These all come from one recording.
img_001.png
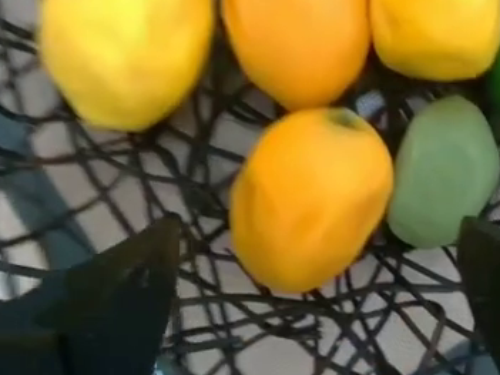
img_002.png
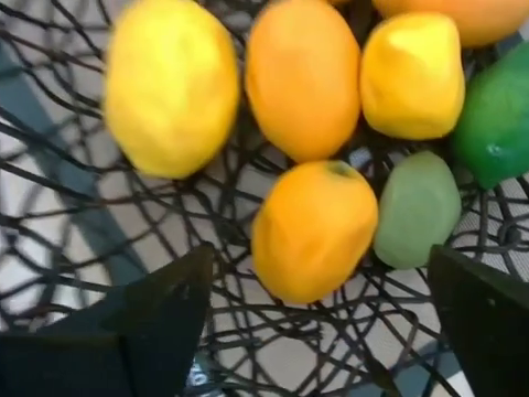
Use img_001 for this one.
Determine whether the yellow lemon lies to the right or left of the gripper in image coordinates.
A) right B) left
A

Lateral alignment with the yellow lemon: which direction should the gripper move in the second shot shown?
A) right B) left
A

